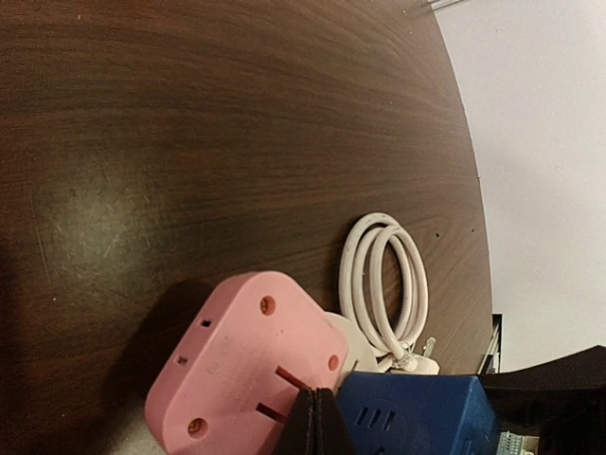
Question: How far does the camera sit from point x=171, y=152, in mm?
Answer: 107 millimetres.

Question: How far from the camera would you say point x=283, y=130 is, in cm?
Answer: The depth is 15.0 centimetres.

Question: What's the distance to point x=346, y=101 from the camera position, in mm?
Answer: 192 millimetres from the camera.

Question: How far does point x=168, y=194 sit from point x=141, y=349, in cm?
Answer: Estimated: 5.5 centimetres.

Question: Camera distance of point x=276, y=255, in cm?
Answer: I'd estimate 14.3 centimetres.

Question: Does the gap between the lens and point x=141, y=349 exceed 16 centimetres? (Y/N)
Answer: N.

